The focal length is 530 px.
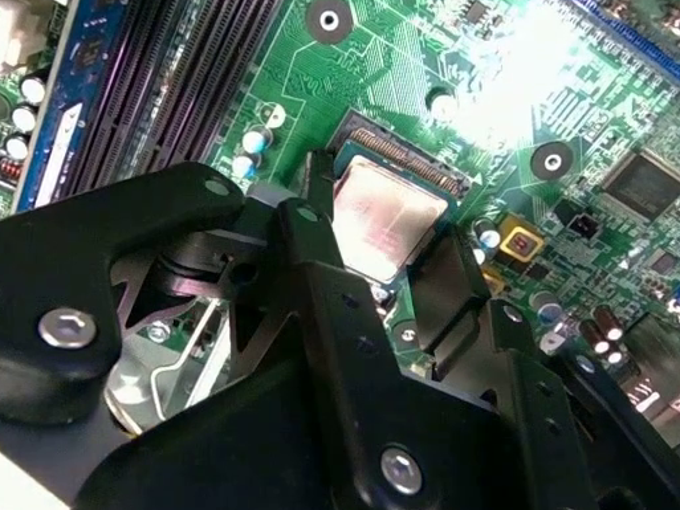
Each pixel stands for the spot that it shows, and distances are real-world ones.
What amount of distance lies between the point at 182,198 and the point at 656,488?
4.00 inches

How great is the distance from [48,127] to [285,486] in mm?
100

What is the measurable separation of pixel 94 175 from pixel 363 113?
3.10 inches

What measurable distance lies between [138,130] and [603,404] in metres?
0.133

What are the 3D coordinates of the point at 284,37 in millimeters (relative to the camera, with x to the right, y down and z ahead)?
(-14, -57, 136)

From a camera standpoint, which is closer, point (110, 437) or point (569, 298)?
point (110, 437)

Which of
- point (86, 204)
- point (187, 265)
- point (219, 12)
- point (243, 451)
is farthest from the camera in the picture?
point (219, 12)

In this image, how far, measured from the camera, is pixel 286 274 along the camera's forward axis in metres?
0.096

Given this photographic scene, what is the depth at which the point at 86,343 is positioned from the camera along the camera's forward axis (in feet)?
0.210

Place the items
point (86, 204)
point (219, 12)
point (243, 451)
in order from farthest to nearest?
point (219, 12) > point (86, 204) > point (243, 451)

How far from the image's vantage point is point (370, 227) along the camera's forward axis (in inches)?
6.09

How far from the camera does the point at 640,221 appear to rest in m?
0.162

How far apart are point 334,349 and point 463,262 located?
0.072 meters

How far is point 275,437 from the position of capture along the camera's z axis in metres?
0.067

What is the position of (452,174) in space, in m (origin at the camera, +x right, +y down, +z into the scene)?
(0.033, -0.024, 0.153)

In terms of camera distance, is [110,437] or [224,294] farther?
[224,294]

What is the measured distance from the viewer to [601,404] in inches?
4.30

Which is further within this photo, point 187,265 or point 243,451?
point 187,265

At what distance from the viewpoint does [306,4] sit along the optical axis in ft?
0.432

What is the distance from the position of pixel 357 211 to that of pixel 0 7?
9.6 cm

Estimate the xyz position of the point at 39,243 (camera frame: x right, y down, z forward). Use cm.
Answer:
(-4.3, -0.2, 7.4)

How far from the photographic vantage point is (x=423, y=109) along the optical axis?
0.145 m

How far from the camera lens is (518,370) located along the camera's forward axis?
0.097m
